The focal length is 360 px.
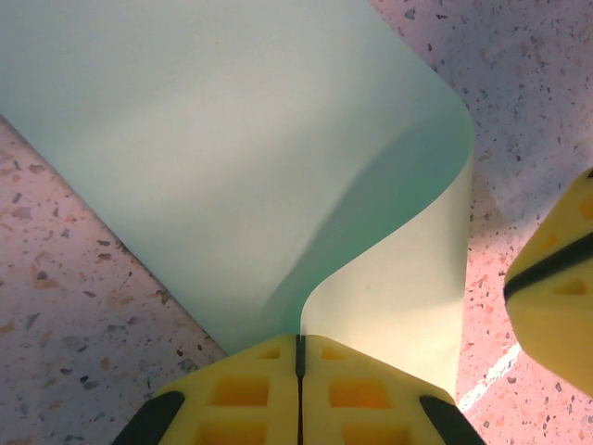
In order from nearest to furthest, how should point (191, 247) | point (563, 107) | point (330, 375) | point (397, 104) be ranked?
point (330, 375), point (191, 247), point (397, 104), point (563, 107)

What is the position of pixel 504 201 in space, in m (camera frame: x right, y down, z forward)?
(0.072, -0.007, 0.123)

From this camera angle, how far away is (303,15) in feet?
0.331

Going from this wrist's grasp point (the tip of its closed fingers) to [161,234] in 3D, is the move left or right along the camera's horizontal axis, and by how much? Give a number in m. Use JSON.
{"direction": "left", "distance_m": 0.034}

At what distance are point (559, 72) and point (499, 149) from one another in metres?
0.044

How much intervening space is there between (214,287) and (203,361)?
18 mm

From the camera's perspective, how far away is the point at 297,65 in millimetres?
100

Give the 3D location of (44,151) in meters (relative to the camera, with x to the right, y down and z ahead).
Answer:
(-0.056, -0.016, 0.079)

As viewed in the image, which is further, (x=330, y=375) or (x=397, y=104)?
(x=397, y=104)

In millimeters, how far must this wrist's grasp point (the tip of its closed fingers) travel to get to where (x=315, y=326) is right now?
8

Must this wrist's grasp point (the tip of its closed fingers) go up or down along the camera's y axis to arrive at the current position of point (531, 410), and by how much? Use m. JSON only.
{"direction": "down", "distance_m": 0.031}

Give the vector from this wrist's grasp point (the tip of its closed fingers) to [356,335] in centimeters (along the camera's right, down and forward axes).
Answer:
(1.5, -0.3, 0.8)

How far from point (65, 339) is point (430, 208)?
0.339 ft

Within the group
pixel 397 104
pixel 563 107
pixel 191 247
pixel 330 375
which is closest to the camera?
pixel 330 375

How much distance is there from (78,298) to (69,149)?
34mm

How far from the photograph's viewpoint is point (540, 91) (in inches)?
5.15

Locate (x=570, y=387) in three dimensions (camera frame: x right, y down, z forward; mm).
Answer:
(100, 60, 131)

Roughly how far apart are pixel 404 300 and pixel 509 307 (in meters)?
0.032

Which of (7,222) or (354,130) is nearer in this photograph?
(7,222)

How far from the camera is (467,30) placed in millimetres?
120

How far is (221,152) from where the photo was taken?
9.2 cm

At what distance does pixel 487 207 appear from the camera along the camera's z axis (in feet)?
0.396

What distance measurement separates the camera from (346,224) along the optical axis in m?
0.103

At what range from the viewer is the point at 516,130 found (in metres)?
0.126

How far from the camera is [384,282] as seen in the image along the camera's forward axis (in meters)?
0.105

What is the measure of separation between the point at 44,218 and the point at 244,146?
4.9 centimetres

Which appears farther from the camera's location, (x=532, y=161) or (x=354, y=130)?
(x=532, y=161)
